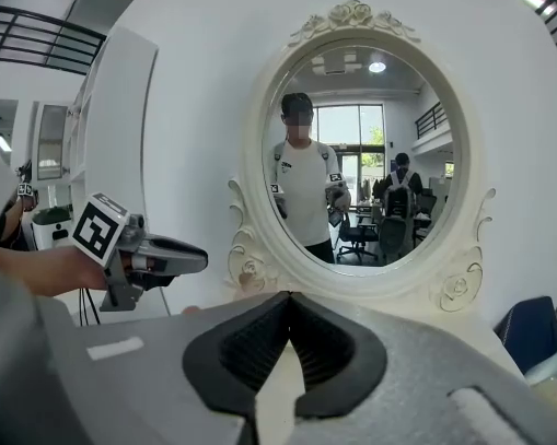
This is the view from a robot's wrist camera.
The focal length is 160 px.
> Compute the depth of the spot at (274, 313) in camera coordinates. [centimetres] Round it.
I'd estimate 9 centimetres.
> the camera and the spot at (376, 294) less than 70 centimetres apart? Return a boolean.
True
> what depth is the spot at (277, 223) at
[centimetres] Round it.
The depth is 39 centimetres.
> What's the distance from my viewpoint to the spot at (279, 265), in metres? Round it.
0.39 metres, roughly.
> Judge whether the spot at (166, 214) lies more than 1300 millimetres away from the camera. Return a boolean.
False
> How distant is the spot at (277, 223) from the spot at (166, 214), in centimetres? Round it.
Around 46 centimetres, point to point.
